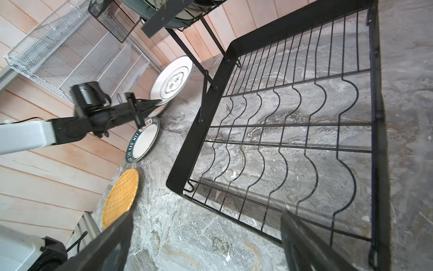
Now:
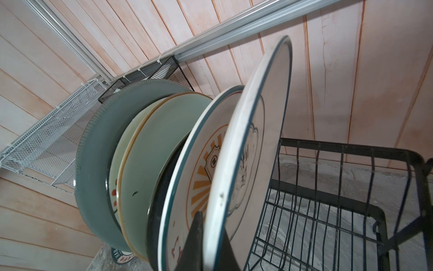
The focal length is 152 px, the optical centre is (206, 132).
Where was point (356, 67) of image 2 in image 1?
out of view
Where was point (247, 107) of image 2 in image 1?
moved
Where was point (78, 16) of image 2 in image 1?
out of view
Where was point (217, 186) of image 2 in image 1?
moved
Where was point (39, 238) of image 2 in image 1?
[60, 155]
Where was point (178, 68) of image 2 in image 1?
out of view
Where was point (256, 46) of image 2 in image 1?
out of view
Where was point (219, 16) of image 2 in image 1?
out of view
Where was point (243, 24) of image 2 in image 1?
out of view
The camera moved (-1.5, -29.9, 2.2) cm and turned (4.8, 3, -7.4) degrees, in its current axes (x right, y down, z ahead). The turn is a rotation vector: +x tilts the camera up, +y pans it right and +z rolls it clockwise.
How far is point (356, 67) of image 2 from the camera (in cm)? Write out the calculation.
In image 1: out of view, so can't triangulate
Depth ≈ 25.3 cm
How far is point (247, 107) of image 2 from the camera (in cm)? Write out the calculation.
In image 1: it moved, so can't triangulate
Depth ≈ 6.0 cm
